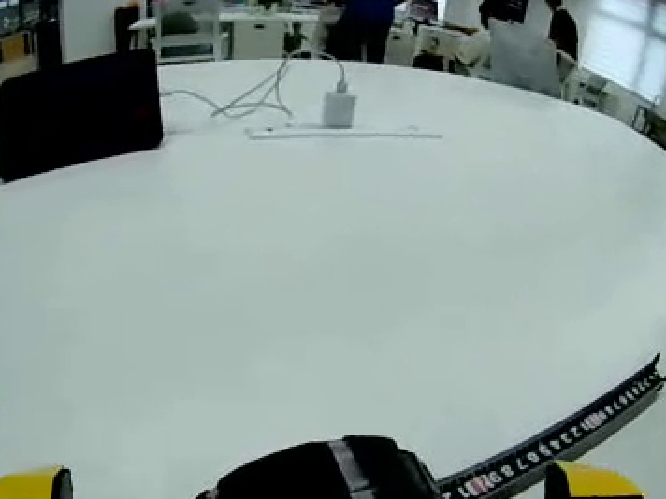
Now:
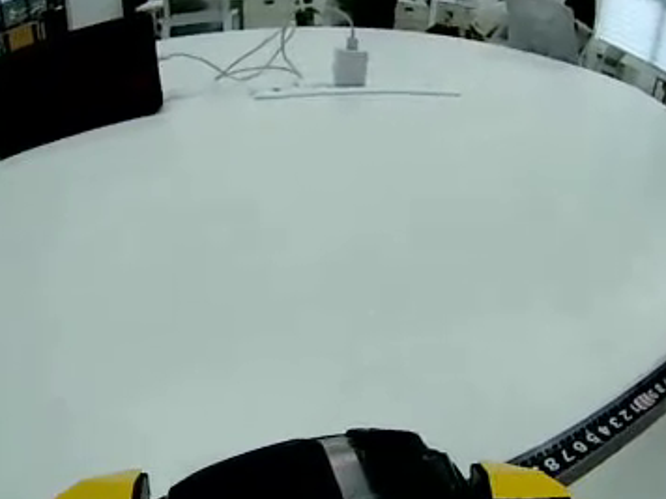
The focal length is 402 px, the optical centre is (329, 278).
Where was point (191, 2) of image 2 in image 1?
[184, 24]
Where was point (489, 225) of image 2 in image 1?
[462, 266]
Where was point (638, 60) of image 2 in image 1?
[620, 88]
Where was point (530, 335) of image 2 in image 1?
[494, 365]
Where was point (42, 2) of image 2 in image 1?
[35, 12]
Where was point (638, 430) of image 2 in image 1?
[587, 447]
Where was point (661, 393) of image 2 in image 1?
[610, 414]
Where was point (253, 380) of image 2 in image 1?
[258, 401]
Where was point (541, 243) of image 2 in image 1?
[509, 282]
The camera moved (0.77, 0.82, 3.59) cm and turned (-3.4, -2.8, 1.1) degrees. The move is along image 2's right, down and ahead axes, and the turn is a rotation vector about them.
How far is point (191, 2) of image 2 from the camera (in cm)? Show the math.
In image 1: (184, 24)
Lens distortion: too large to triangulate
Depth by eye: about 232.7 cm
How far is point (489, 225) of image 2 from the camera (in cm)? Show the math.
In image 1: (462, 266)
Lens distortion: too large to triangulate
Depth by eye: about 28.1 cm
